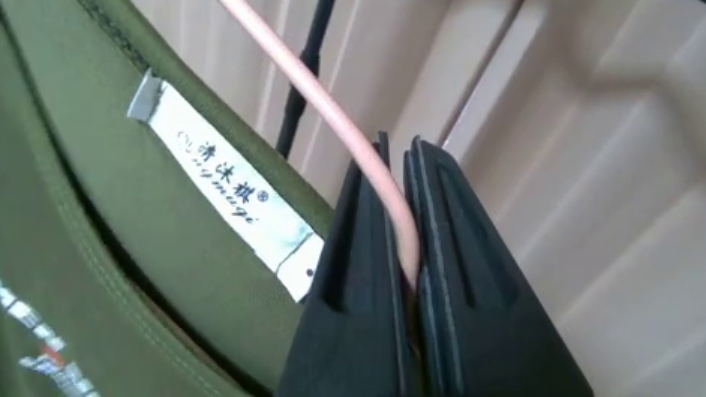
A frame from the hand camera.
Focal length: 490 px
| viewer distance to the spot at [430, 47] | 602 mm. |
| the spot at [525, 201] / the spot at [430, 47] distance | 241 mm. |
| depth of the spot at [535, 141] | 592 mm. |
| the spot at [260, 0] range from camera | 791 mm. |
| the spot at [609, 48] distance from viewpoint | 488 mm. |
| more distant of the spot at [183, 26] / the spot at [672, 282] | The spot at [183, 26]. |
